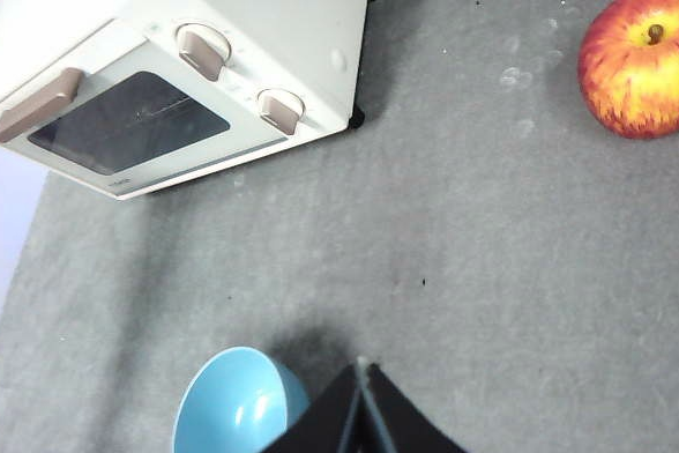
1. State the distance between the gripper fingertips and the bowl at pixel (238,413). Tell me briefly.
It's 0.33 m.
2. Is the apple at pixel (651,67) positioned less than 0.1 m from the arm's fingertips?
nope
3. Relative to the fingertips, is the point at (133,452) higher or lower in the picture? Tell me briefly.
In the picture, the point at (133,452) appears lower than the fingertips.
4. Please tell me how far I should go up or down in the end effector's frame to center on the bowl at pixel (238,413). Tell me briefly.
Go 0.19 m down.
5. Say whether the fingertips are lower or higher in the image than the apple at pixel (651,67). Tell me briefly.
In the image, the fingertips appear lower than the apple at pixel (651,67).
